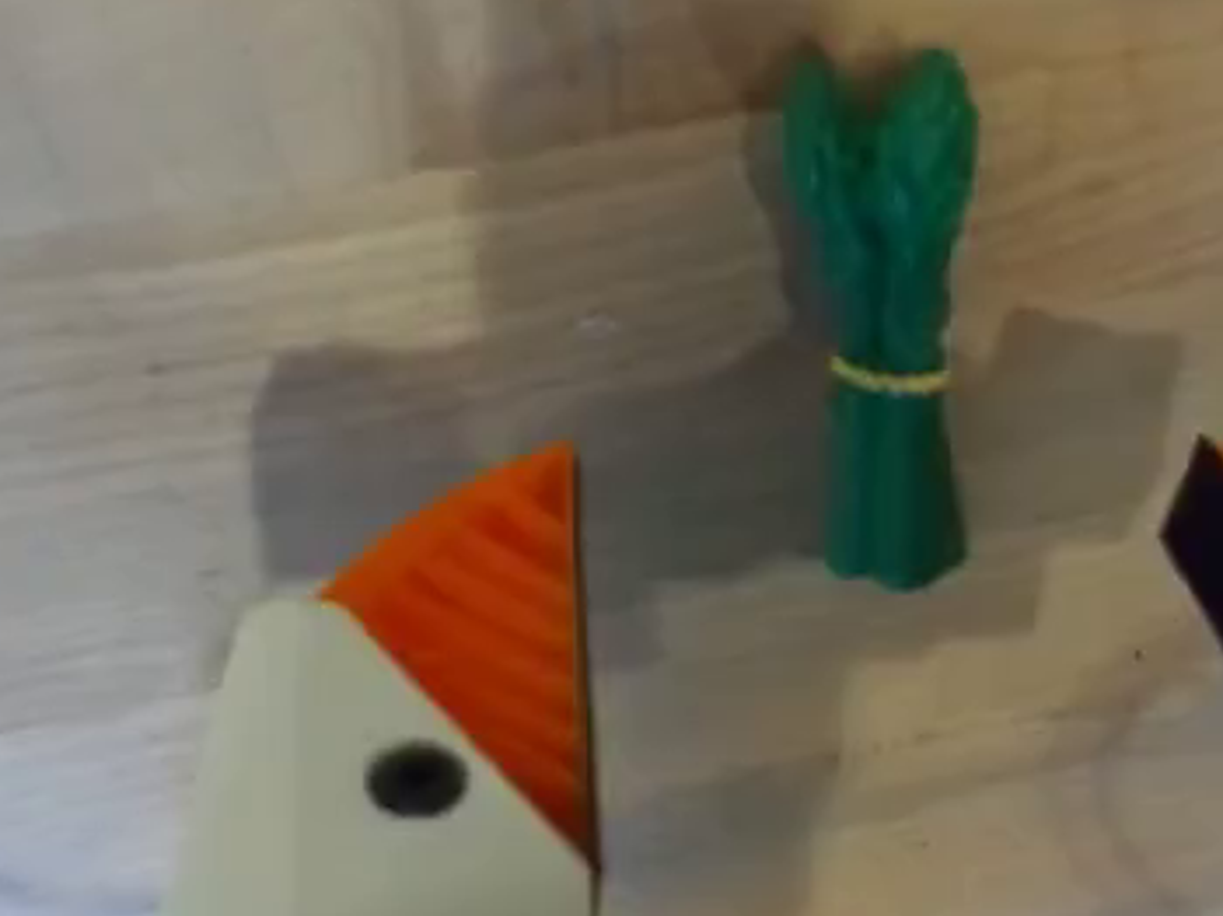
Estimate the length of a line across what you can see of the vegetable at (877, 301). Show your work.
Real span ≈ 9.3 cm
Edges: (877, 78), (877, 582)
Span in pixels = 582 − 78 = 504 px
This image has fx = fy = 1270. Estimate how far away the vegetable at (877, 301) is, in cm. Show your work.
Distance from the camera = focal length × real span / span in pixels = 1270 × 9.3 / 504 = 23.4 cm
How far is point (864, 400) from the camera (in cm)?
23.2
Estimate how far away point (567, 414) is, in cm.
24.2
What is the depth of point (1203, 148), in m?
0.243
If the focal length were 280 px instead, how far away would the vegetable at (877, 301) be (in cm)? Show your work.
Distance from the camera = focal length × real span / span in pixels = 280 × 9.3 / 504 = 5.2 cm
